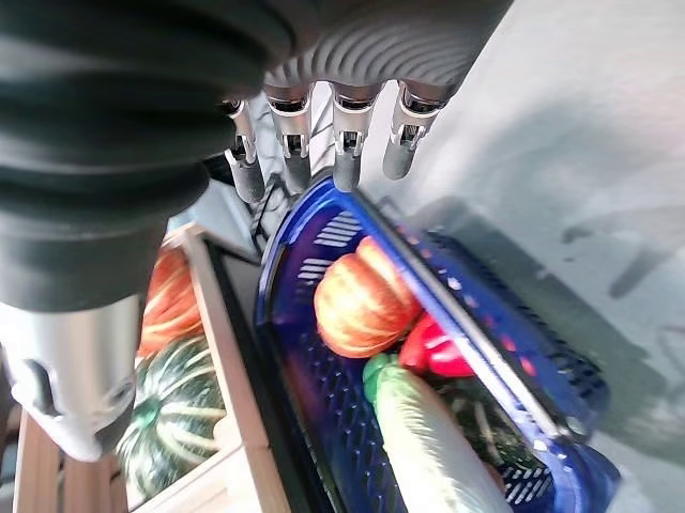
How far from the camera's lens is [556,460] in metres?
0.261

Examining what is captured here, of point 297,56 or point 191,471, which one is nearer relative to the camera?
point 297,56

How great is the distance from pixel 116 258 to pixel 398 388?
17.45 inches

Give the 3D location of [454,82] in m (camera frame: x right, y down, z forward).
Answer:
(0.037, -0.056, 0.099)

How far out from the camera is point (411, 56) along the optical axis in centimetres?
8.0

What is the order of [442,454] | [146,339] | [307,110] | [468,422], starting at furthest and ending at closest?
[146,339] > [468,422] > [442,454] > [307,110]

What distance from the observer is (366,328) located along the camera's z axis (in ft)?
1.669

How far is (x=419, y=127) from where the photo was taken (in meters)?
0.147

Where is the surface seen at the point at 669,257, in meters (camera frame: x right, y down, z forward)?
(0.509, -0.024, 0.497)

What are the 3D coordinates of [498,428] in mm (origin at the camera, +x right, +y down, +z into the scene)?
(233, 210, 460)

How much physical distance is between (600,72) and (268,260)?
2.147 feet

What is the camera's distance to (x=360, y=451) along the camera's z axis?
504 mm

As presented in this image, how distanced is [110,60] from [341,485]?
1.704 ft

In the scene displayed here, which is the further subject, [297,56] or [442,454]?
[442,454]

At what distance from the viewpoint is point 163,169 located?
0.056 meters

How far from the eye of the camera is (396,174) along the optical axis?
19.6 centimetres

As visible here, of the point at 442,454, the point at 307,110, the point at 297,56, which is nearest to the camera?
the point at 297,56

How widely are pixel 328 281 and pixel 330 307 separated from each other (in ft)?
0.136

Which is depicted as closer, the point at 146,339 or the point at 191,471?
the point at 191,471

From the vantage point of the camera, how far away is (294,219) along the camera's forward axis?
0.513 meters

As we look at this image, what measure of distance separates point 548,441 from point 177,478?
44.2 cm

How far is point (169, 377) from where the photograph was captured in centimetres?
53.7

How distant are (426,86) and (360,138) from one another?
0.234ft
